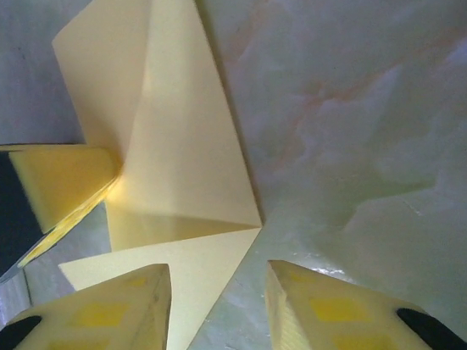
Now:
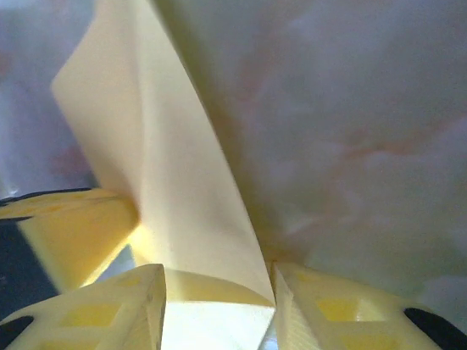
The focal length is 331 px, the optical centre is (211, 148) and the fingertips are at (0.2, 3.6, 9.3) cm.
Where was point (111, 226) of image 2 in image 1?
[95, 172]
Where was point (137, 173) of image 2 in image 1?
[128, 126]
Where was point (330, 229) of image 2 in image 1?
[289, 168]
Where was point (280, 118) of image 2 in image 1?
[258, 75]
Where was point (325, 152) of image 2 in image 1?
[290, 102]
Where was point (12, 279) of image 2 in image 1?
out of view
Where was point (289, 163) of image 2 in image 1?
[261, 114]
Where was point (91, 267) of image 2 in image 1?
[73, 206]
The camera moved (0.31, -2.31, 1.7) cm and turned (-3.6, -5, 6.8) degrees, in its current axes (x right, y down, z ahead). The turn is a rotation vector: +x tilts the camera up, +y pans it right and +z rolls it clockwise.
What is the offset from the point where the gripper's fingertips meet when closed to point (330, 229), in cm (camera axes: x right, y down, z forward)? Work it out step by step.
In image 1: (289, 168)
Lens distortion: small
Corrected for the turn = (289, 168) rotated by (3.6, 5, -6.8) degrees = (321, 136)
Parallax in y = 136 - 229 = -93 px
Pixels from centre = 136 - 148 = -12 px
Depth = (focal length * move down - pixels from centre * move ahead) / parallax = (331 * (-2.31) - (-12) * 1.7) / (-93) = (-764.61 - (-20.4)) / (-93) = -744.21 / (-93) = 8.0 cm
Right of the camera = (x - centre x) * depth / focal length = (330 - 211) * 8.0 / 331 = 2.9 cm
Down from the camera = (y - centre y) * depth / focal length = (229 - 148) * 8.0 / 331 = 2.0 cm
From the fingertips = (right, down, depth) - fingertips = (2.9, 2.0, 8.0) - (0.2, 3.6, 9.3) = (2.7, -1.6, -1.3) cm
Would the fingertips close on that exact spot? no
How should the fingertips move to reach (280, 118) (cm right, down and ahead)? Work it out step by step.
In image 1: (258, 75)
Lens distortion: small
Corrected for the turn = (258, 75) rotated by (3.6, 5, -6.8) degrees = (278, 45)
Parallax in y = 45 - 118 = -73 px
Pixels from centre = 45 - 148 = -103 px
Depth = (focal length * move down - pixels from centre * move ahead) / parallax = (331 * (-2.31) - (-103) * 1.7) / (-73) = (-764.61 - (-175.1)) / (-73) = -589.51 / (-73) = 8.1 cm
Right of the camera = (x - centre x) * depth / focal length = (280 - 211) * 8.1 / 331 = 1.7 cm
Down from the camera = (y - centre y) * depth / focal length = (118 - 148) * 8.1 / 331 = -0.7 cm
From the fingertips = (right, down, depth) - fingertips = (1.7, -0.7, 8.1) - (0.2, 3.6, 9.3) = (1.5, -4.3, -1.2) cm
Would the fingertips close on that exact spot? no
